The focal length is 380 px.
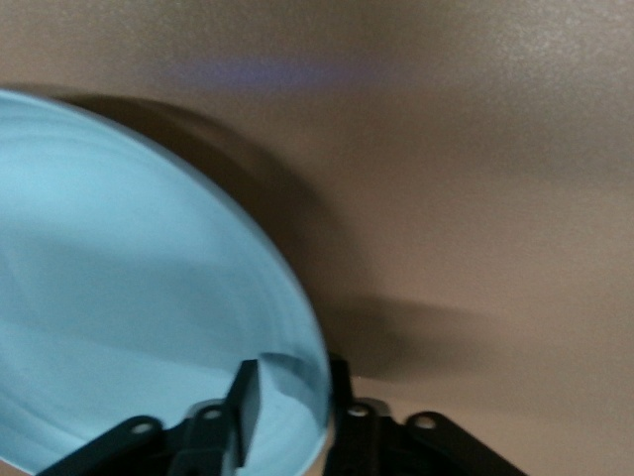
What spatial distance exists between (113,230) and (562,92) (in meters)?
0.14

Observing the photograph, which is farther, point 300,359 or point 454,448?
point 300,359

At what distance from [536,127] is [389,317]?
0.246ft

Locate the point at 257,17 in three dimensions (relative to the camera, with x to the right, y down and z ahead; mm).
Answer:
(-16, -58, 99)

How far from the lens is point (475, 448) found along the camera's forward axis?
0.10m

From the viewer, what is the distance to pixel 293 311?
13.1 cm

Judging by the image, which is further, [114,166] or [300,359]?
[300,359]

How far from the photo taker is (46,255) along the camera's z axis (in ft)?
0.47

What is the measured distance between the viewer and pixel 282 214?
125 mm

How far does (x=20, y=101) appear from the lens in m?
0.11

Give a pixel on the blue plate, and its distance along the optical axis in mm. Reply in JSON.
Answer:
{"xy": [130, 298], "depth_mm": 146}

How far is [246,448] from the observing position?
0.425ft

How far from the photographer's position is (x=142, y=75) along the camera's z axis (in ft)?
0.37

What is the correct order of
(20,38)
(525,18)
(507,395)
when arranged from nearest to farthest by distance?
1. (525,18)
2. (20,38)
3. (507,395)

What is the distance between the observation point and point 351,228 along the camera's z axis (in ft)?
0.40

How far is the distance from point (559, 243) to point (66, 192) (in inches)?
6.19

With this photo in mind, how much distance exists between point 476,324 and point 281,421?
87 mm

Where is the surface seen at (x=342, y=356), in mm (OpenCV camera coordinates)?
(9, 45, 149)
